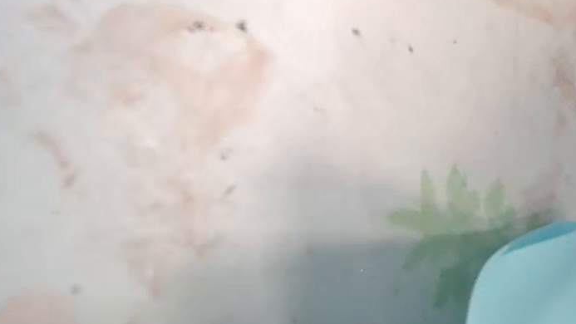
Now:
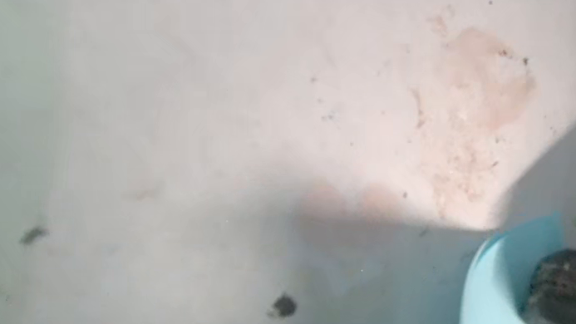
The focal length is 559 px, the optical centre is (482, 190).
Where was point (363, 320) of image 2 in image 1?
out of view
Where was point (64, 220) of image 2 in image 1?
out of view
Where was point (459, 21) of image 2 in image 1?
[93, 2]
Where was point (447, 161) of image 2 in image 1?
[141, 215]
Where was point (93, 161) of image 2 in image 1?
out of view
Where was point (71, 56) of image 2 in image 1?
out of view
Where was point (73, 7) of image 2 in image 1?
out of view
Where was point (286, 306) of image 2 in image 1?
out of view
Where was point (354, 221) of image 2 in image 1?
out of view
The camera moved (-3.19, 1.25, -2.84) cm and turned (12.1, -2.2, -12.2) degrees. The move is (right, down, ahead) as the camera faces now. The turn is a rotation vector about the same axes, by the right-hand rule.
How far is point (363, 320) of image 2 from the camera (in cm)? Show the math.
Same point in image 1: out of view, so can't triangulate
Depth by eye ≈ 8.5 cm
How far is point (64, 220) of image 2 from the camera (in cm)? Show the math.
Same point in image 1: out of view, so can't triangulate
Depth by eye ≈ 6.3 cm
